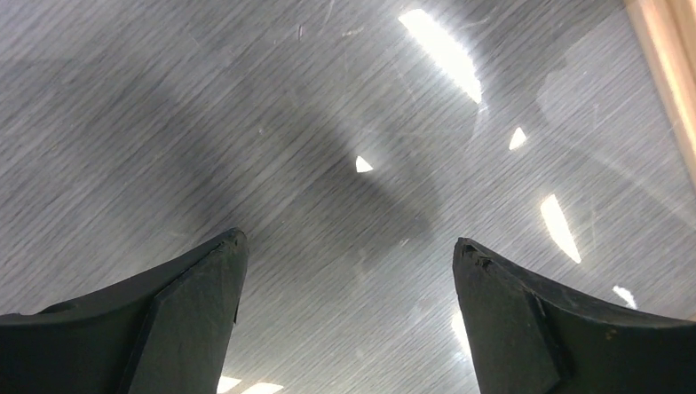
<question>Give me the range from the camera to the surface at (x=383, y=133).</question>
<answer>0.152 metres or so.</answer>
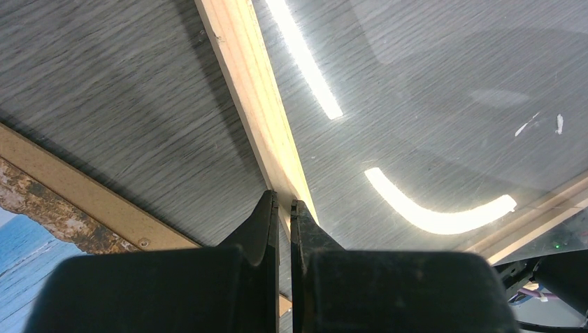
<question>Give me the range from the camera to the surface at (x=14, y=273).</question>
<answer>0.130 metres or so.</answer>
